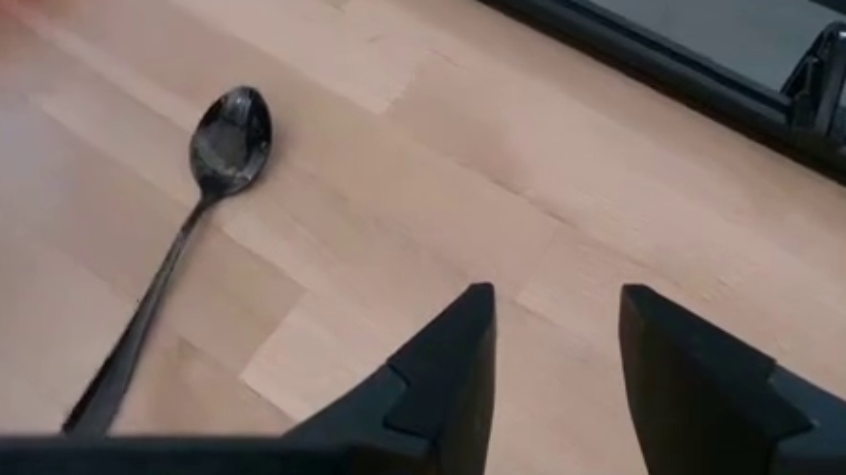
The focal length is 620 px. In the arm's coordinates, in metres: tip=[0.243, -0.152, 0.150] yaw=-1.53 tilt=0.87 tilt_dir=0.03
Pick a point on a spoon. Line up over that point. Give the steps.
Spoon: pixel (232, 145)
Spot straight below the gripper: (521, 462)
Offset right in the picture ≈ -0.138 m
Offset up in the picture ≈ 0.139 m
Picture right, in the arm's axes = (cos(yaw), sin(yaw)) = (cos(-1.53), sin(-1.53)) = (0.041, -0.999)
Picture up, in the arm's axes = (-sin(yaw), cos(yaw)) = (0.999, 0.041)
Move = offset right × picture right + offset up × picture up = -0.138 × (0.041, -0.999) + 0.139 × (0.999, 0.041) = (0.133, 0.144) m
New position = tip + move = (0.243, -0.152) + (0.133, 0.144) = (0.376, -0.008) m
Distance to move = √(0.133² + 0.144²) = 0.196 m
Already lined up (within 0.02 m)? 0.196 ≥ 0.02, so no
